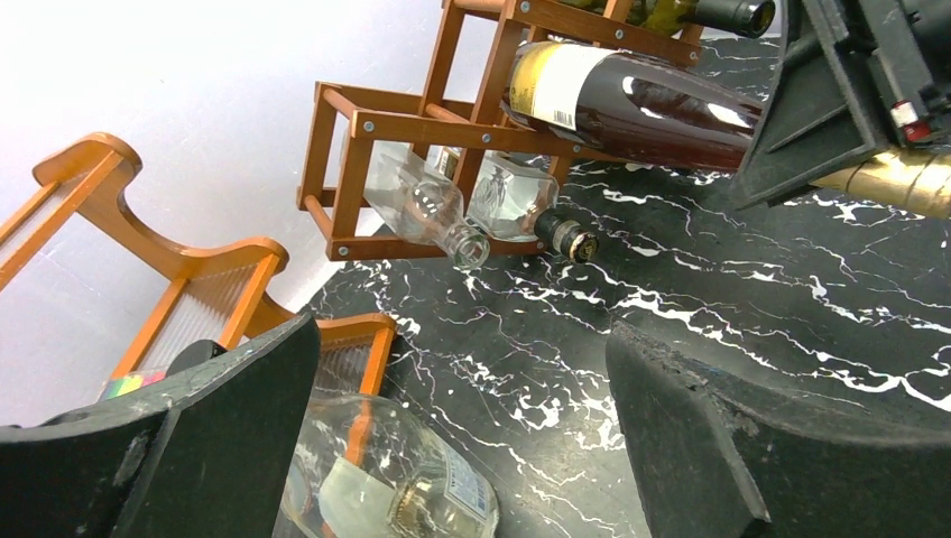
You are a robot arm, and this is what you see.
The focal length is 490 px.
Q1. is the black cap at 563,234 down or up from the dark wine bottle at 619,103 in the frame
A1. down

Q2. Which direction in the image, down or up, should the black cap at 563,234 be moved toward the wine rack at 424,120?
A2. up

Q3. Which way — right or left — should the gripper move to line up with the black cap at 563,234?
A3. right

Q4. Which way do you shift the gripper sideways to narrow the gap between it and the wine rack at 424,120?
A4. left

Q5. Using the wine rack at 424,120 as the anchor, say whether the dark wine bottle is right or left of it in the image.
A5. right

